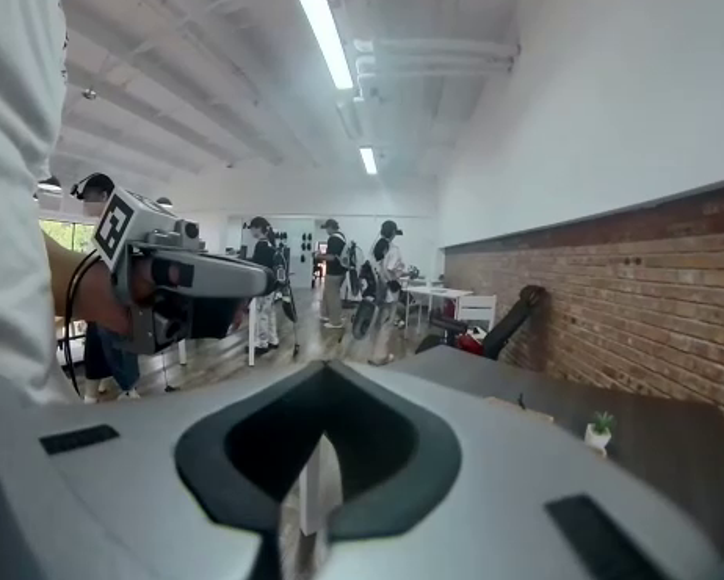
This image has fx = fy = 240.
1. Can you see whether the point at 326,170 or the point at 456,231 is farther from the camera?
The point at 326,170.
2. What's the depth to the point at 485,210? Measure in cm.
242 centimeters.
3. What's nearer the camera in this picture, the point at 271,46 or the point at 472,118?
The point at 271,46.
